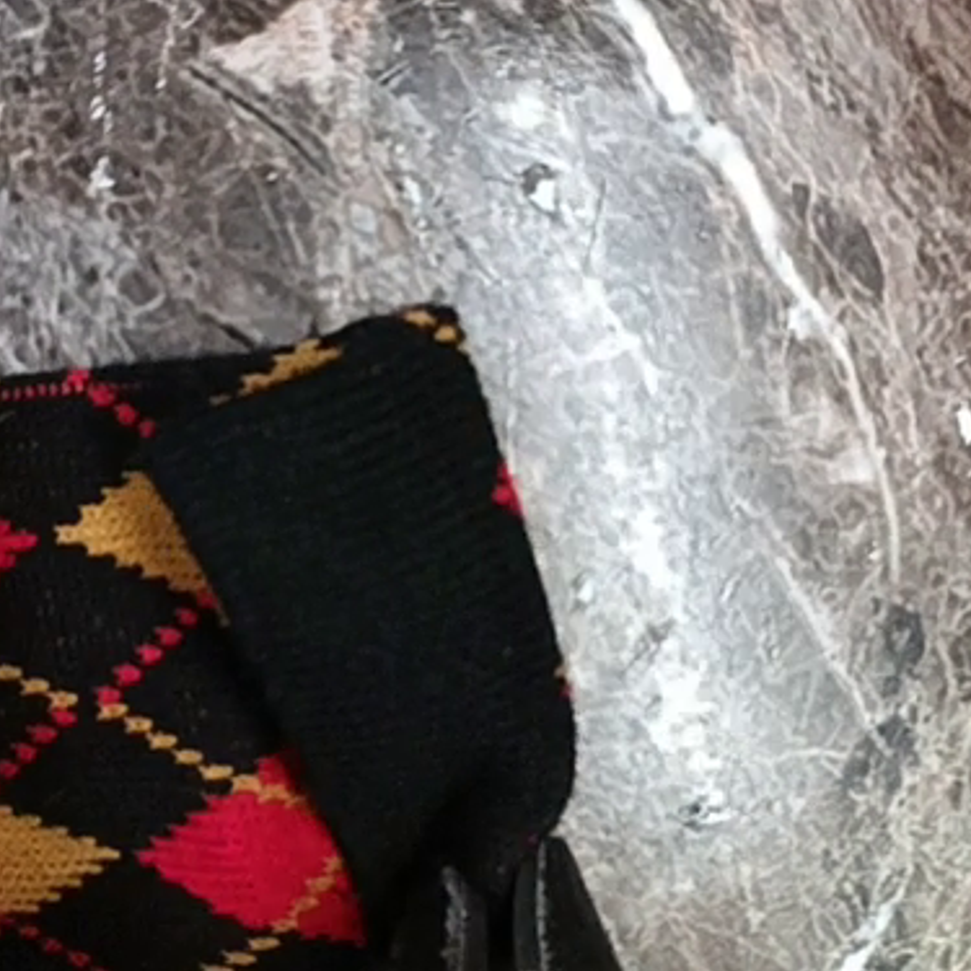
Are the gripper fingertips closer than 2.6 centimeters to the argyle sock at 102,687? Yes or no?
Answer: no
